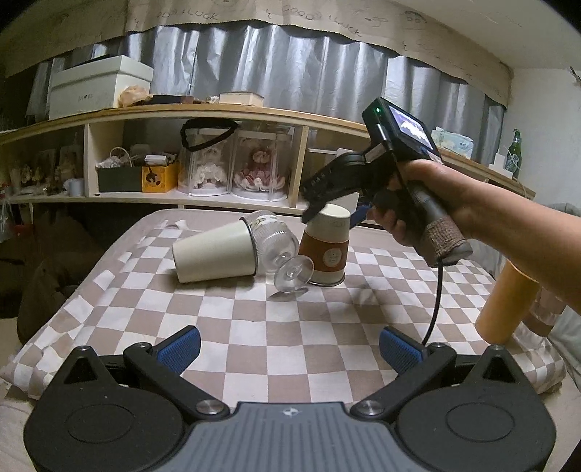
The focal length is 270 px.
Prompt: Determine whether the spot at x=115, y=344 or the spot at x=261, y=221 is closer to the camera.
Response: The spot at x=115, y=344

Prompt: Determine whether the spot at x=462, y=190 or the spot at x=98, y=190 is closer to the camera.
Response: The spot at x=462, y=190

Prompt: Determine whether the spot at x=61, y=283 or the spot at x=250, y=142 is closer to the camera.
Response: The spot at x=61, y=283

